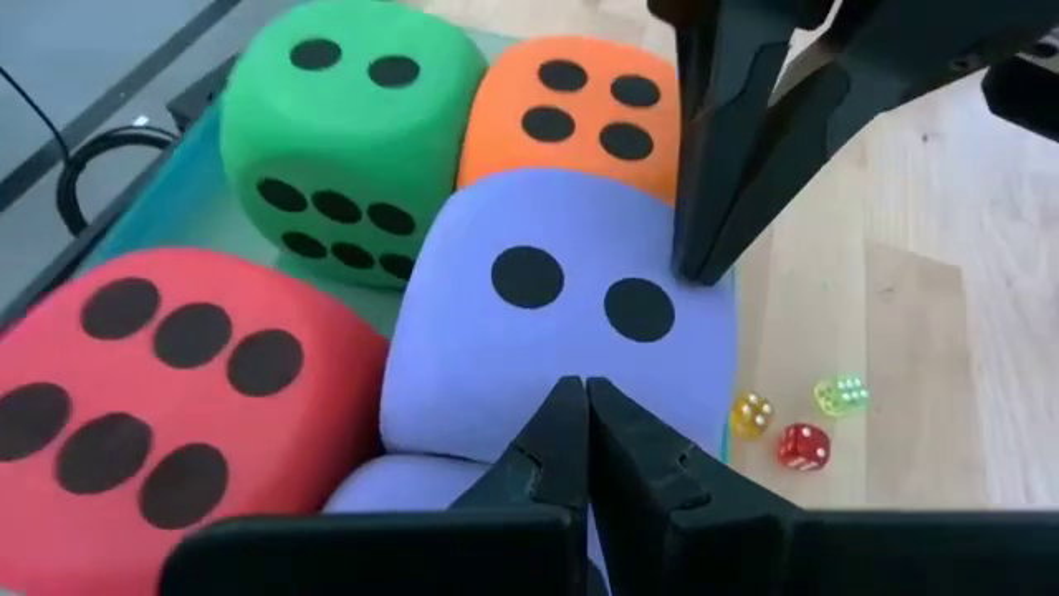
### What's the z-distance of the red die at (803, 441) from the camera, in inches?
Around 7.5 in.

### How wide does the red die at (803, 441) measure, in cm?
Somewhere near 1.7 cm.

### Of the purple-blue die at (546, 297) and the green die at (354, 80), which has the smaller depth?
The purple-blue die, it seems.

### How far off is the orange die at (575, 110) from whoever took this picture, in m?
Around 0.150 m.

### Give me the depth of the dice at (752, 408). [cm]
Around 19.9 cm.

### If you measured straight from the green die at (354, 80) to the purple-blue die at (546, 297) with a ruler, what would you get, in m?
My estimate is 0.084 m.

